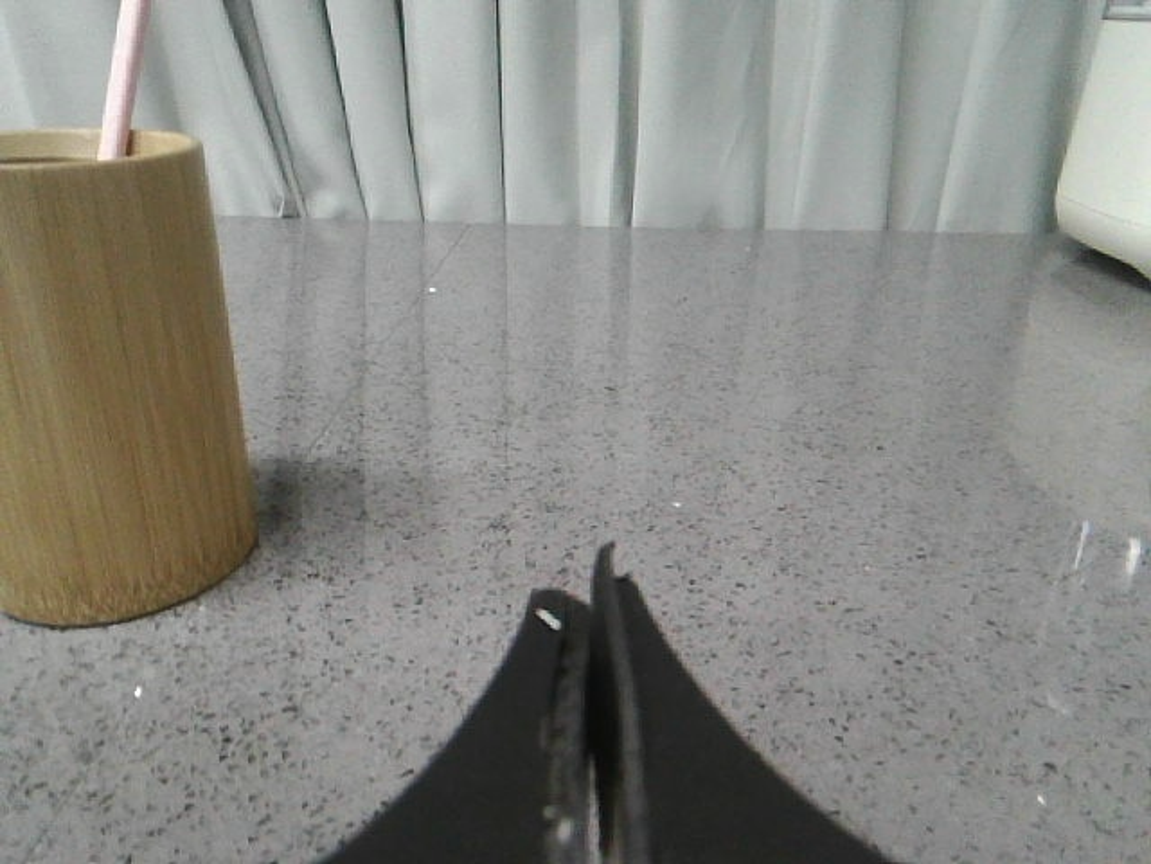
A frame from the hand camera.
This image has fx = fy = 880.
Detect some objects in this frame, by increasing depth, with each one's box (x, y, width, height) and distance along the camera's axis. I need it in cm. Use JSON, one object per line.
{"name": "wooden cup", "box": [0, 130, 255, 496], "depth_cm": 24.9}
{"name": "pink straw", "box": [97, 0, 54, 160], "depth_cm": 27.2}
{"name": "white container", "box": [1056, 0, 95, 277], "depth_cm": 60.5}
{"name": "white curtain", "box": [0, 0, 1102, 230], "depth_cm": 70.2}

